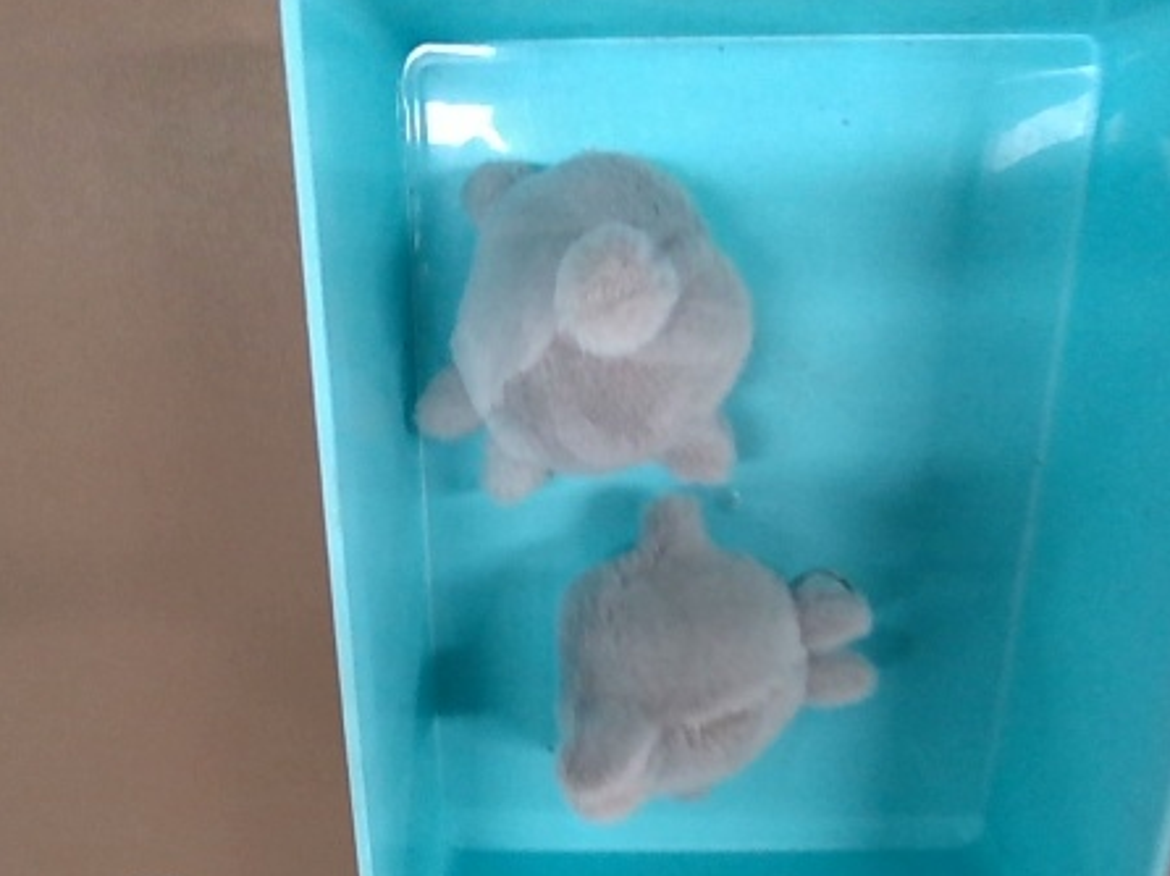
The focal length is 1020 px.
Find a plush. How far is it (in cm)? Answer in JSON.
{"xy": [604, 326], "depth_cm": 24.9}
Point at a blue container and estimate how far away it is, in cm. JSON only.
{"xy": [1011, 171], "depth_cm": 32.6}
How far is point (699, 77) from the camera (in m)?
0.319
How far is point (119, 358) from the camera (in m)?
0.351
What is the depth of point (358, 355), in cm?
28.1
